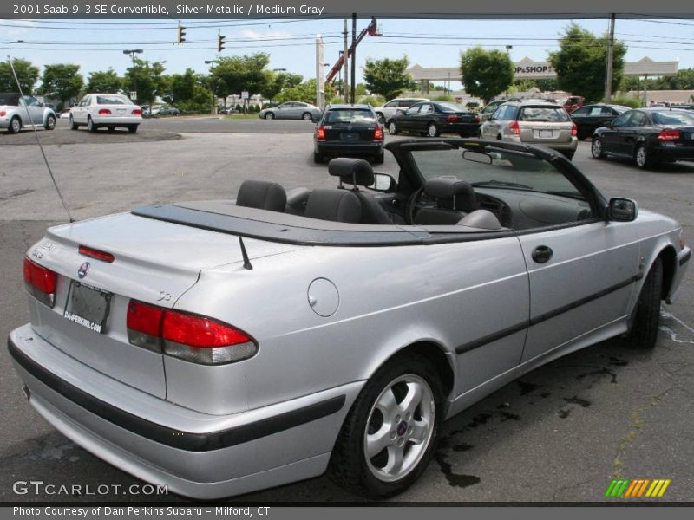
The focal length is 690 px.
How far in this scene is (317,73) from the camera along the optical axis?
57938 mm

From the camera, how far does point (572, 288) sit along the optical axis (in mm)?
3717

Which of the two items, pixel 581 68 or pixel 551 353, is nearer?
pixel 551 353

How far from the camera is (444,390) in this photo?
312 cm

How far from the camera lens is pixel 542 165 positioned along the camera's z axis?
4.15 meters

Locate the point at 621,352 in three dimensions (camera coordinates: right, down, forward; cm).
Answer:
(186, 63, 464)

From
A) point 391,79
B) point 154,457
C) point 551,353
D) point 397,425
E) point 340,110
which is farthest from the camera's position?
point 391,79

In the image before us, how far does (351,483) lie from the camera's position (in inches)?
108

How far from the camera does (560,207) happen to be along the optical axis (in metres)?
4.21

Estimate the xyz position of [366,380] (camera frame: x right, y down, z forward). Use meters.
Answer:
(0.08, 0.47, 2.64)

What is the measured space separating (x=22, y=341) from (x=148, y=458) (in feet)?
3.58

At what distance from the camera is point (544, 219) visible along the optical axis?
4.12 meters

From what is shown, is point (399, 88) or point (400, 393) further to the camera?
point (399, 88)

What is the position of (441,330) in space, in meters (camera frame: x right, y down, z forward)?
(0.40, 0.30, 2.93)

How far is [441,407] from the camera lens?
3.05 m

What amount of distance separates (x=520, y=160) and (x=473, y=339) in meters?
1.50

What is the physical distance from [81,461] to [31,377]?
51 centimetres

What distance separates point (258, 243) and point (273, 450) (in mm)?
803

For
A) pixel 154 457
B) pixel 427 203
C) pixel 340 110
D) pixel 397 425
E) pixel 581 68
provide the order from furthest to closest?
pixel 581 68
pixel 340 110
pixel 427 203
pixel 397 425
pixel 154 457

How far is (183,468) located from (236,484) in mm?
197

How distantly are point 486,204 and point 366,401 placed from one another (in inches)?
81.2

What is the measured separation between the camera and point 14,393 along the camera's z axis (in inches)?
152
